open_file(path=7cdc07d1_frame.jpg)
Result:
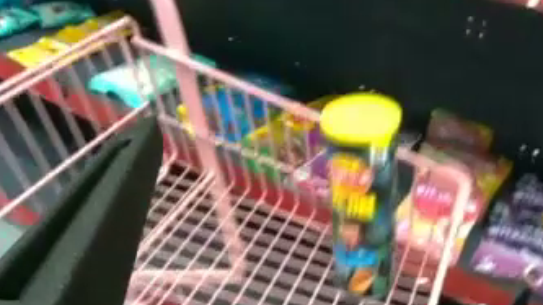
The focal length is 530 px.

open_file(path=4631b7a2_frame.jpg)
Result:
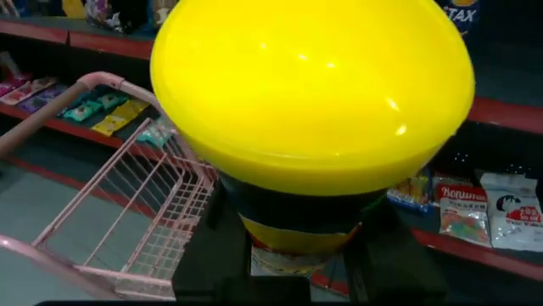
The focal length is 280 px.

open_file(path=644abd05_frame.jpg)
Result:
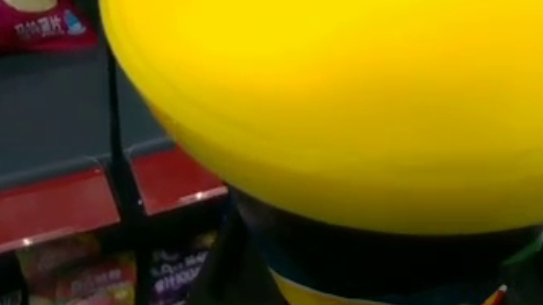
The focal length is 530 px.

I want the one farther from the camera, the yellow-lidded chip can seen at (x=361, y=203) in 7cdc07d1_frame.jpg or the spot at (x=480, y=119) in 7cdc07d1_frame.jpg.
spot at (x=480, y=119) in 7cdc07d1_frame.jpg
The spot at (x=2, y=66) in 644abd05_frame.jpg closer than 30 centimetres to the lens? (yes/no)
no
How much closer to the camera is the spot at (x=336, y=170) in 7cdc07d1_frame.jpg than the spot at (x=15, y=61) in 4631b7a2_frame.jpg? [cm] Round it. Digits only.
102
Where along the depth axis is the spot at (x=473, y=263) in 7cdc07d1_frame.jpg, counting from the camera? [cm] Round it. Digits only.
69
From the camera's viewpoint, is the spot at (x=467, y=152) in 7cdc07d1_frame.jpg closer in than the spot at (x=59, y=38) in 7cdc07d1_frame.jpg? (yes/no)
yes
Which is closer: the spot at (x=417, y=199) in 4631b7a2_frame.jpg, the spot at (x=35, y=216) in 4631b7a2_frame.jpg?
spot at (x=417, y=199) in 4631b7a2_frame.jpg
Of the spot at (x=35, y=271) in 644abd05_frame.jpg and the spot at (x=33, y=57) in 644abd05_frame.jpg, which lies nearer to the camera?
spot at (x=33, y=57) in 644abd05_frame.jpg
